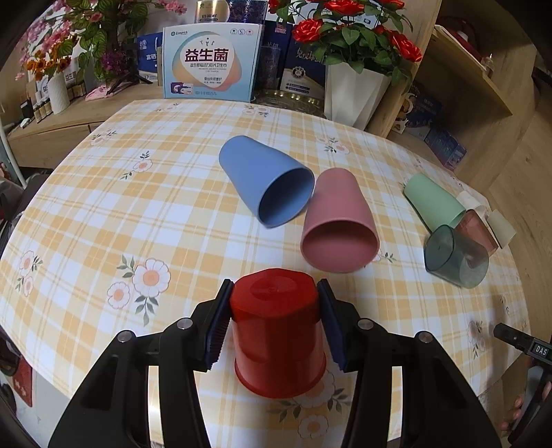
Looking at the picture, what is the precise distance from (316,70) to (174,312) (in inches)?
29.51

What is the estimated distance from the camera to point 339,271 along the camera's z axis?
0.201m

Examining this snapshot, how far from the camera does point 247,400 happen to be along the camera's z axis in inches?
4.83

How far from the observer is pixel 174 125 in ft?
1.082

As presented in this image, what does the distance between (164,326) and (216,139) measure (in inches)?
11.21

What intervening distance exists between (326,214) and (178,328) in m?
0.134

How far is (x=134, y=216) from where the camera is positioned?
20.1 cm

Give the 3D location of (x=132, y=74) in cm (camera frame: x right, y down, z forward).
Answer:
(-57.1, -62.0, 53.4)

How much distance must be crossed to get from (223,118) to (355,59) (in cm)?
30.1

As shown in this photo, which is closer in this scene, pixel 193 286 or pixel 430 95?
pixel 193 286

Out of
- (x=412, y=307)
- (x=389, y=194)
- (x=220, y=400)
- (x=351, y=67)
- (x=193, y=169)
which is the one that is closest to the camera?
(x=220, y=400)

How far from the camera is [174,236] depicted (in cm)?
19.8

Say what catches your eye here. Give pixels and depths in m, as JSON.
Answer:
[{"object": "checked tablecloth", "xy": [138, 214], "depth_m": 0.204}, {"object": "blue cup", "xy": [266, 181], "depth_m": 0.177}, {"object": "red cup", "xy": [278, 339], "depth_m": 0.087}]

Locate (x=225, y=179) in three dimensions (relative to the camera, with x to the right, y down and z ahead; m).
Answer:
(-0.062, -0.063, 0.260)

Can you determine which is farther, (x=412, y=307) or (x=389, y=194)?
(x=389, y=194)

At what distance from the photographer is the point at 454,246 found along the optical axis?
18.6 cm

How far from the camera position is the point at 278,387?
89 mm

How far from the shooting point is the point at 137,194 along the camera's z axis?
0.220 metres
